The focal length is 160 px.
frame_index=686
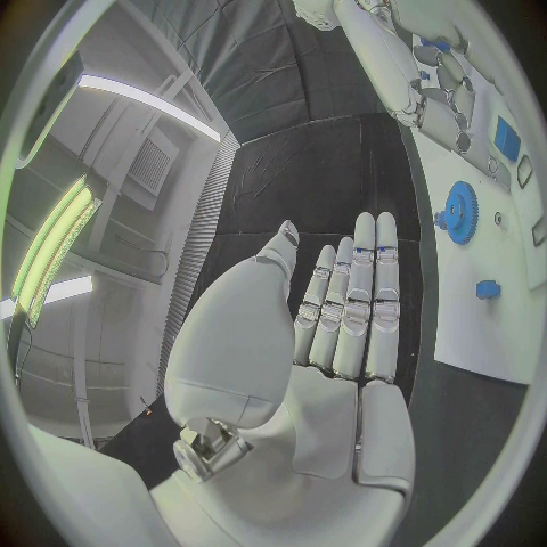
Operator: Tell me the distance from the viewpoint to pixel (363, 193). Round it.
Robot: Looks like 27 inches.
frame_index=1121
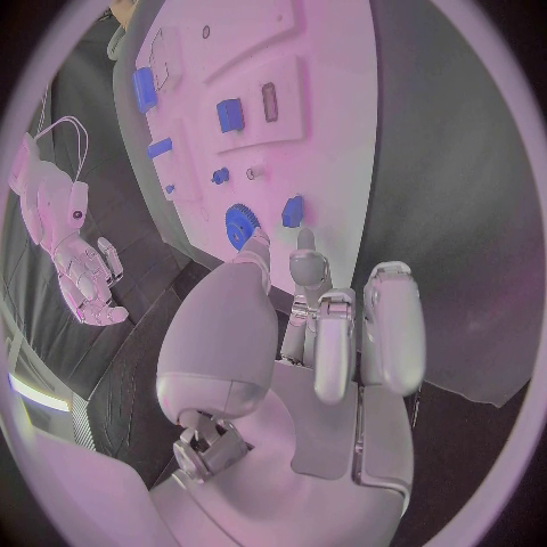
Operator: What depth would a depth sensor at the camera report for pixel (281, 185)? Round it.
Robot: Looks like 5 inches.
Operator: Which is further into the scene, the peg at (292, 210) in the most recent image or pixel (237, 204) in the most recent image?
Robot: That would be pixel (237, 204) in the most recent image.
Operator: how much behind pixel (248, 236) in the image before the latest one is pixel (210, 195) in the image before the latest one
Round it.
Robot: I'd say 17 inches.
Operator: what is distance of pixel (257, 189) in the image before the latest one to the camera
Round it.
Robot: Close to 40 inches.
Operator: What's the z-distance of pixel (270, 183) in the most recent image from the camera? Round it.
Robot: It's roughly 6 inches from the lens.
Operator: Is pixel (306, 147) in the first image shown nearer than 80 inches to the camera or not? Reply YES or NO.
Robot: YES.
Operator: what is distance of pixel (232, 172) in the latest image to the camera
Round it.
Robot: The camera is 6 inches from pixel (232, 172) in the latest image.
